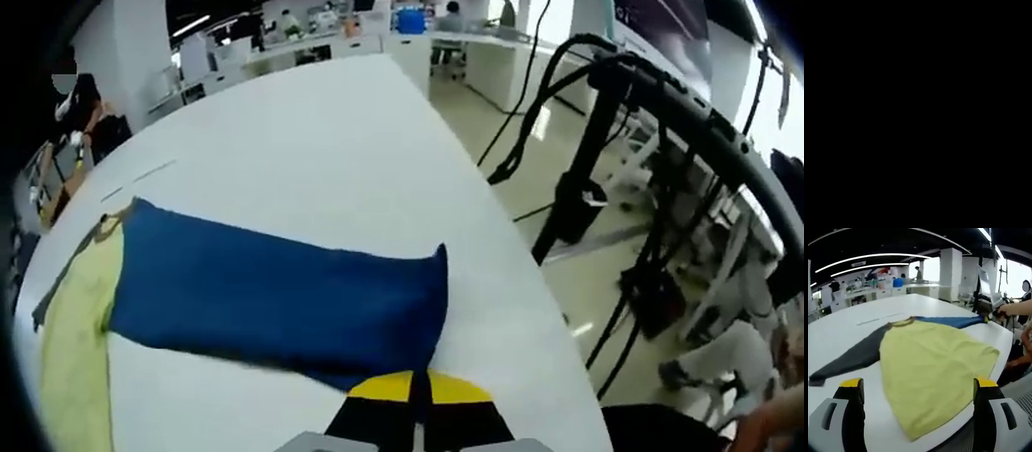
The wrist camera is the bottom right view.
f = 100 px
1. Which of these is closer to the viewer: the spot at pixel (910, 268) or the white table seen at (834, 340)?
the white table seen at (834, 340)
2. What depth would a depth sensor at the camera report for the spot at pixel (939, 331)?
393 millimeters
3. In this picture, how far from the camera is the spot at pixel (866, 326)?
435 millimeters
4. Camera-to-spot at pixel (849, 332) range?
386 millimeters
